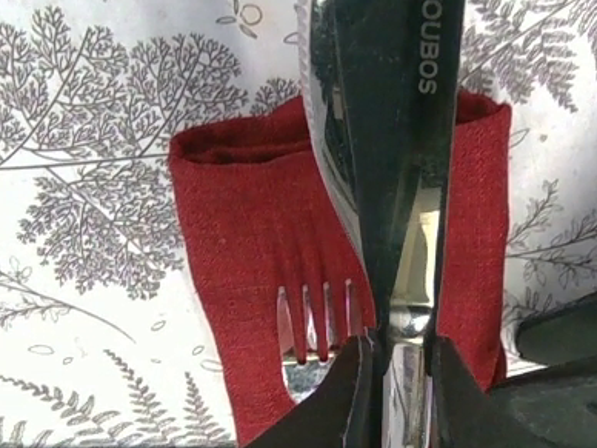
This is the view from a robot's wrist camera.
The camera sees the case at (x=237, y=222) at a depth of 19 centimetres.
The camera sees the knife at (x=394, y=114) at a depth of 11 centimetres.
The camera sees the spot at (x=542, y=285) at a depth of 21 centimetres.
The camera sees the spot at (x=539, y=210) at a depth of 20 centimetres.
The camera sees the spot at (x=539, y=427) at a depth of 17 centimetres.
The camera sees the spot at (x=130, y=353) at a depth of 24 centimetres.
